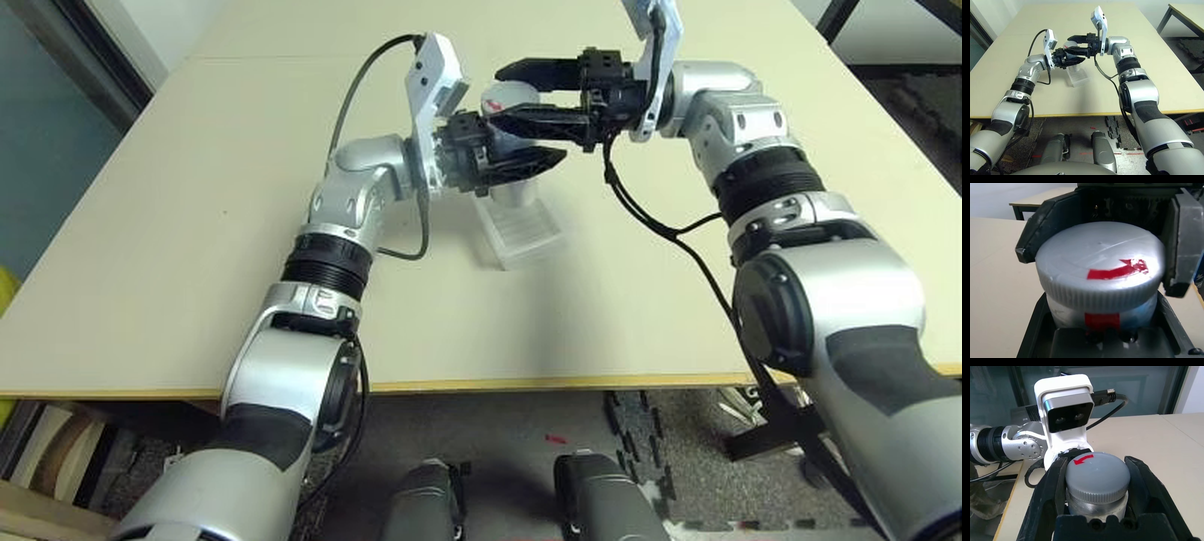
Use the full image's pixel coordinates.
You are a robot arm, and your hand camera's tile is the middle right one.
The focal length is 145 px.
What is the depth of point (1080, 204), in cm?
11.9
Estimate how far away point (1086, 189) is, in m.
0.12
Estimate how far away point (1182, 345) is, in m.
0.06
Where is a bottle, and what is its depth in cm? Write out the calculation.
Position in the image: (1098, 315)
Endpoints: (1039, 277), (1162, 274)
Span in the image = √((1162 - 1039)² + (277 - 274)²) = 123 px
True span ≈ 5.3 cm
Depth = focal length · true span / span in the image = 145 · 5.3 / 123 = 6.2 cm
